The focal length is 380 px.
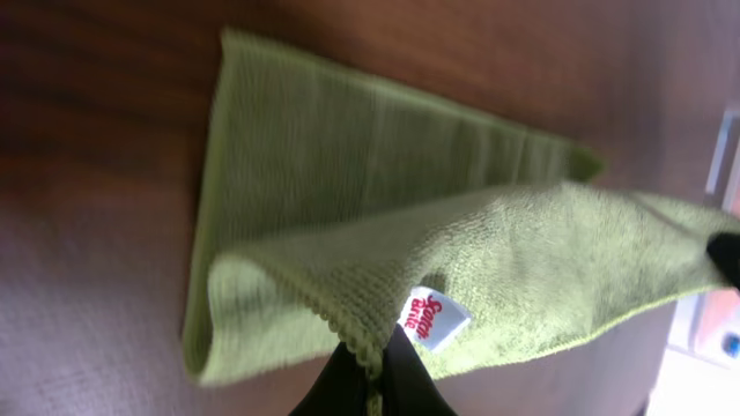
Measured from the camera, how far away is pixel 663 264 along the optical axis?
0.741ft

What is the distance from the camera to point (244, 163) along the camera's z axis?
139mm

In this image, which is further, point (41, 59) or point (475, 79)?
point (475, 79)

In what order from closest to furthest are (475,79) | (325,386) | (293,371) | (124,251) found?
1. (325,386)
2. (124,251)
3. (293,371)
4. (475,79)

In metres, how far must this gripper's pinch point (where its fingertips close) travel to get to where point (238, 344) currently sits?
0.073

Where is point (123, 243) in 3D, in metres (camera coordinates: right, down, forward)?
(-0.080, 0.011, 0.119)

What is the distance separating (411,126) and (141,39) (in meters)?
0.119

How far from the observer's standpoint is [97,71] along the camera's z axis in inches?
4.20

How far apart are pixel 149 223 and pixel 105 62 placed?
0.163 feet

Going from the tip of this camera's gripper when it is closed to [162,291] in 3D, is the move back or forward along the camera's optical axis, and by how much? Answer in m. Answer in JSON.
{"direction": "forward", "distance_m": 0.035}

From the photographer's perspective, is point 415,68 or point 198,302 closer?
point 198,302

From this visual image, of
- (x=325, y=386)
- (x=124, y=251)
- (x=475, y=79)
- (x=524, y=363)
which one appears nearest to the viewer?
(x=325, y=386)

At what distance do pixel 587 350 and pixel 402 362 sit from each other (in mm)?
480

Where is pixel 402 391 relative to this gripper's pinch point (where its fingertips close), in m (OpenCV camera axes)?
(0.006, -0.004, -0.034)

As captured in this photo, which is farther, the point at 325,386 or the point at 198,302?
the point at 198,302

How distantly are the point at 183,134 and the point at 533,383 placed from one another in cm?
37.6

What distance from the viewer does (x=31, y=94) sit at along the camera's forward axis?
0.099 m

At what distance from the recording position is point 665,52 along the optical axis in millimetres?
417

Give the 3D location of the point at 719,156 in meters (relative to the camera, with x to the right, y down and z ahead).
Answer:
(0.700, -0.105, 0.750)

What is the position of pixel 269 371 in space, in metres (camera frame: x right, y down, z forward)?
(-0.045, 0.072, 0.165)

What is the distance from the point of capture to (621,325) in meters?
0.523

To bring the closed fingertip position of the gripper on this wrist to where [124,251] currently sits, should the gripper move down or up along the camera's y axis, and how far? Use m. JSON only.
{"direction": "up", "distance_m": 0.020}

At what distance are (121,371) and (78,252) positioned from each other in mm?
45

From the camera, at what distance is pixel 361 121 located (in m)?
0.170

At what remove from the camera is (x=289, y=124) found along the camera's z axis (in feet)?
0.484

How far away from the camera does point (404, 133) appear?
188 millimetres
